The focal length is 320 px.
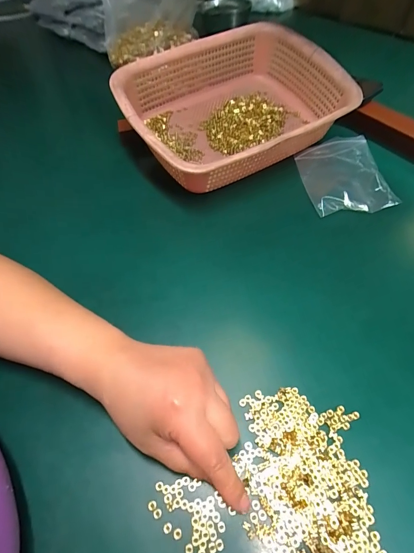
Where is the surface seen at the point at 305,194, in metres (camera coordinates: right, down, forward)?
(0.122, -0.101, 0.393)

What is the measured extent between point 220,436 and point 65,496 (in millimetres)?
122

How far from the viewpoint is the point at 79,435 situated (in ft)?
0.82

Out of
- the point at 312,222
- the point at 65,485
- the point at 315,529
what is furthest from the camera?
the point at 312,222

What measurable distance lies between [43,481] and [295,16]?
1.22 metres

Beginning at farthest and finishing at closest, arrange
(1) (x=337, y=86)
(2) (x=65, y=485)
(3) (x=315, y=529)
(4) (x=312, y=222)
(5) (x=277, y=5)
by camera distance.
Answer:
(5) (x=277, y=5)
(1) (x=337, y=86)
(4) (x=312, y=222)
(2) (x=65, y=485)
(3) (x=315, y=529)

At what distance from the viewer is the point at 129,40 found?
21.13 inches

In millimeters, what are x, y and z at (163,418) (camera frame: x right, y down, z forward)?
(-28, 90, 200)

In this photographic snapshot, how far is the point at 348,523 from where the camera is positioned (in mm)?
206

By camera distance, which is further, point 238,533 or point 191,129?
point 191,129

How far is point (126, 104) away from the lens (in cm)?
39.7

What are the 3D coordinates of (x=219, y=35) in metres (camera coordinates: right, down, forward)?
(0.019, -0.357, 0.470)

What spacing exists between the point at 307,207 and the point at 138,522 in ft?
1.16

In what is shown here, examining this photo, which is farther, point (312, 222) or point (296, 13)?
point (296, 13)

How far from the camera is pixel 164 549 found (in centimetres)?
20.4

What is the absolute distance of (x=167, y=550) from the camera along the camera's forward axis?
8.02 inches

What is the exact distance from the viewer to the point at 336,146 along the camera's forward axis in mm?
455

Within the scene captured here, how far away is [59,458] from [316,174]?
42.5 centimetres

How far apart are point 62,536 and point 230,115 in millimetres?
527

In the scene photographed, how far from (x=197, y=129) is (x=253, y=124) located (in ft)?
0.29

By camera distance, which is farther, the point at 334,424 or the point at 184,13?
the point at 184,13

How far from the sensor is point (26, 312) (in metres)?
0.26

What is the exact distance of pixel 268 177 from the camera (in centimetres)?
44.9
